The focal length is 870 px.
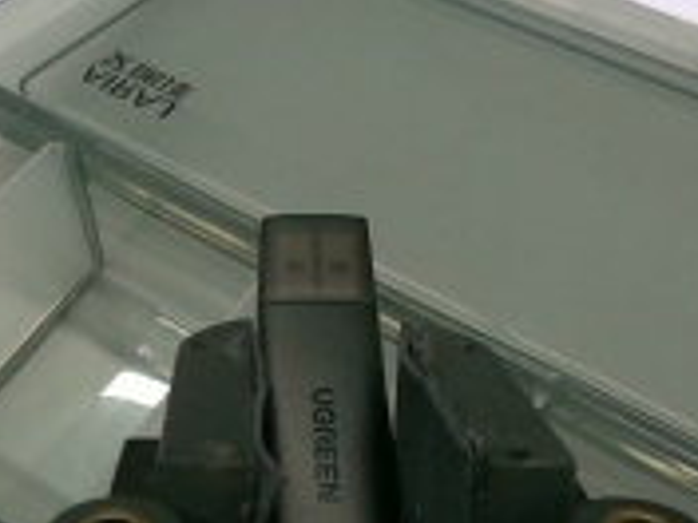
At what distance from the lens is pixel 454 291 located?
0.20m

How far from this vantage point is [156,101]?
0.22 m

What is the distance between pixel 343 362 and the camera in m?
0.09

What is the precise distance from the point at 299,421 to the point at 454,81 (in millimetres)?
160

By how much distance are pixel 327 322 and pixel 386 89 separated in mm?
144

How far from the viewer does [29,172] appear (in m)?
0.15

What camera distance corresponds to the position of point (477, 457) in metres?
0.07

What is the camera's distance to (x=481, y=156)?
0.22m

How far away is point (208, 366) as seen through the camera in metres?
0.09

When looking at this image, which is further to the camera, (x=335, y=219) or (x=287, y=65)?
(x=287, y=65)

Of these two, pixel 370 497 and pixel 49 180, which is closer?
pixel 370 497

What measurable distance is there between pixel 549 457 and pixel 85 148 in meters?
0.12

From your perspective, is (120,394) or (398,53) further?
(398,53)

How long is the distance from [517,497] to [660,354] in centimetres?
12.8

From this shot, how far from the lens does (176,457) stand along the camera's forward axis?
69mm

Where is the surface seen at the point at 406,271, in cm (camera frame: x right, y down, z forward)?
(1.2, 0.3, 19.6)

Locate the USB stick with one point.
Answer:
[327,445]

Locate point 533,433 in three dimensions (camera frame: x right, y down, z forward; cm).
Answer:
(1.6, 1.5, 7.6)
